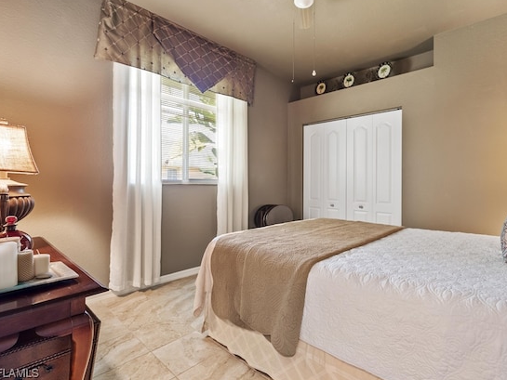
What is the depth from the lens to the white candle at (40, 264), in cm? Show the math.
Edge pixels: (41, 253), (41, 278)
Real span parallel to the image plane: about 9.6 cm
Span in pixels = 278 - 253 = 25 px
Focal length: about 270 px
Depth = focal length * real span / span in pixels = 270 * 9.6 / 25 = 103.7 cm
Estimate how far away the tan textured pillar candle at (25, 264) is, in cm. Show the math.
Edge pixels: (24, 250), (25, 281)
Real span parallel to the image plane: about 11.9 cm
Span in pixels = sqrt((25 - 24)^2 + (281 - 250)^2) = 31 px
Depth = focal length * real span / span in pixels = 270 * 11.9 / 31 = 103.6 cm
